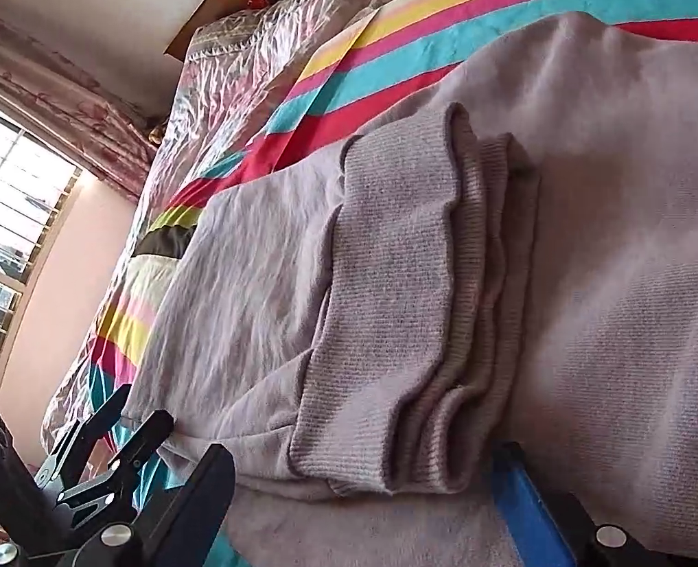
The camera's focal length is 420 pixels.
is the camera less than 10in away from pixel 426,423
yes
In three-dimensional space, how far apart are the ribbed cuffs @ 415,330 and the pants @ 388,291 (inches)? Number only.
0.8
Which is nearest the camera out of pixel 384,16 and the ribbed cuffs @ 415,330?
ribbed cuffs @ 415,330
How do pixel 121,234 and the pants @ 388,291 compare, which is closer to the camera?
pants @ 388,291
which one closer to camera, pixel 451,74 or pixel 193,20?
pixel 451,74
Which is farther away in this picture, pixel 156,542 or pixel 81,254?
pixel 81,254
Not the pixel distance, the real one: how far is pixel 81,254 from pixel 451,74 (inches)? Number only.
92.3
